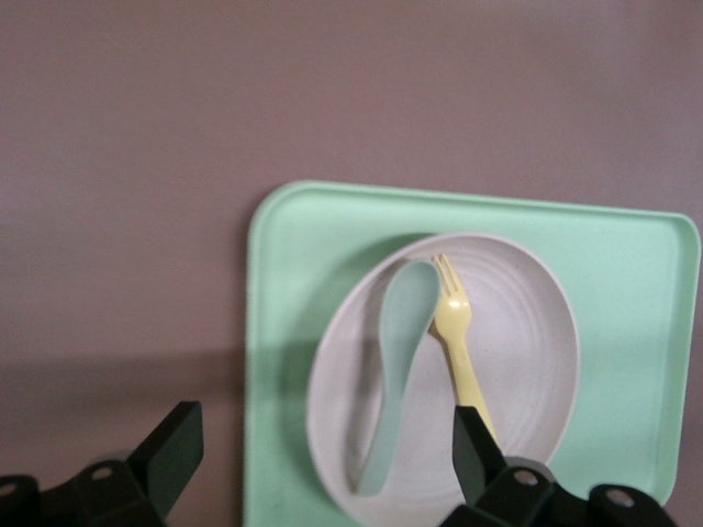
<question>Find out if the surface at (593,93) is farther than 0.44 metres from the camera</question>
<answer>Nope</answer>
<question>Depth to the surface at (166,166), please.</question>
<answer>Roughly 22.1 centimetres</answer>
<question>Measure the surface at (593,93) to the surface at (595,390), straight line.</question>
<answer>Roughly 23.5 centimetres</answer>
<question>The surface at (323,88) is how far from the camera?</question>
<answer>Roughly 24.7 centimetres</answer>
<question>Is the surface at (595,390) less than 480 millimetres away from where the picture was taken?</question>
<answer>Yep</answer>
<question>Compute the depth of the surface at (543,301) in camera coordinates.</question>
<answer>Roughly 29.4 centimetres</answer>
